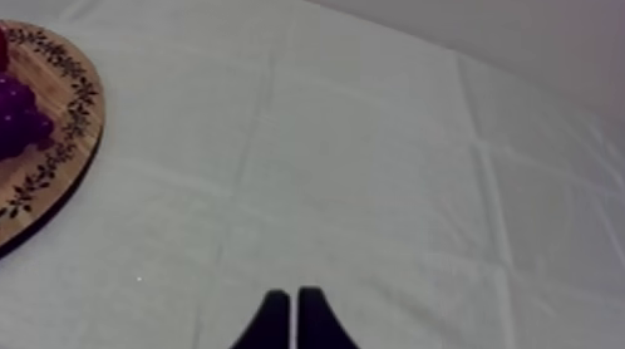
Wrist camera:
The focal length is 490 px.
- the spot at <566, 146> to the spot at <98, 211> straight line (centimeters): 50.7
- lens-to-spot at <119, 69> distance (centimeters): 41.8
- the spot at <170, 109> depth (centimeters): 39.5
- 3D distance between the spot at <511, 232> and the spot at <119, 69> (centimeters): 37.9
